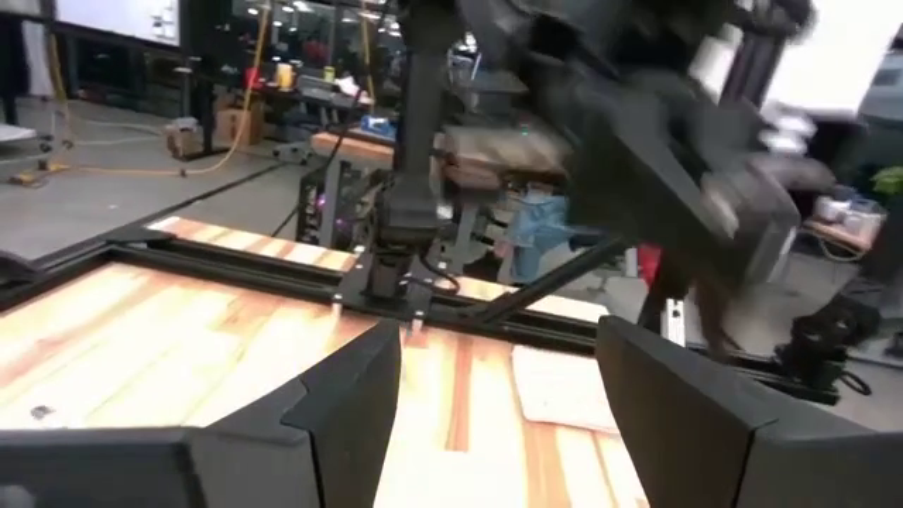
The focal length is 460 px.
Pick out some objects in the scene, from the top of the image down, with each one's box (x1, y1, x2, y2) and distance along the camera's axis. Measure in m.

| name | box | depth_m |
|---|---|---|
| white cloth | [23, 21, 54, 97] | 3.656 |
| yellow cup | [277, 64, 293, 90] | 4.051 |
| cardboard box | [216, 103, 264, 147] | 4.517 |
| cardboard box | [165, 124, 202, 158] | 4.098 |
| white cloth | [512, 346, 618, 433] | 0.526 |

